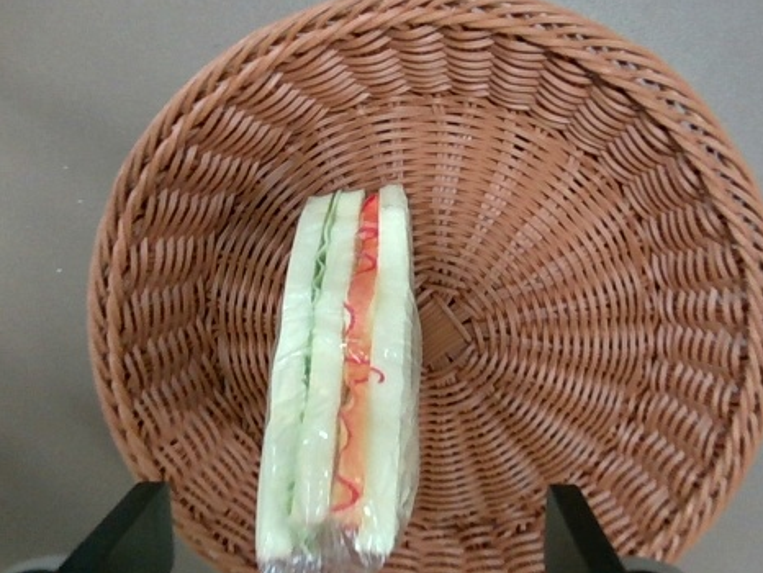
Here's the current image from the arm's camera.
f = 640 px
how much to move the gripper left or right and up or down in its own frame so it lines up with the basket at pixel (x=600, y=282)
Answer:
right: 10.1 cm and up: 3.3 cm
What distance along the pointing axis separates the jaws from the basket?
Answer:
14.0 cm
